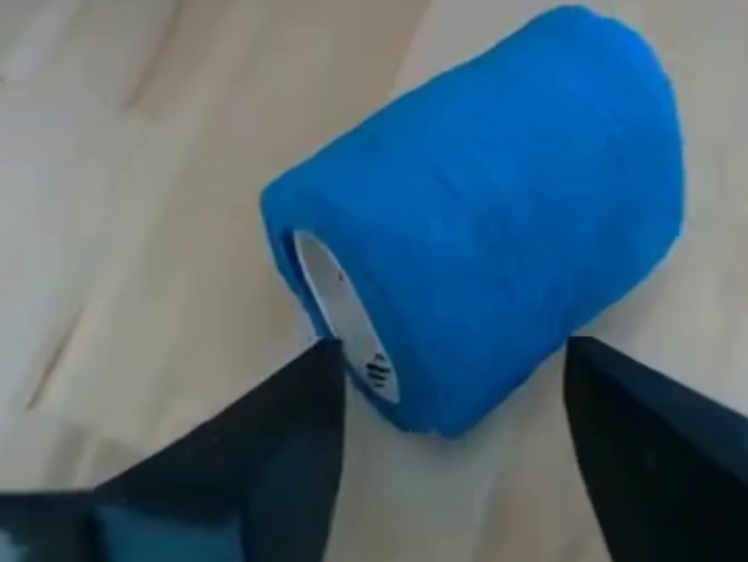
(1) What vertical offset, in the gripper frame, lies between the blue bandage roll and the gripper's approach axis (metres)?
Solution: Up: 0.030 m.
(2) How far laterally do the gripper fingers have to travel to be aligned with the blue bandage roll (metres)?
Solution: Right: 0.002 m.
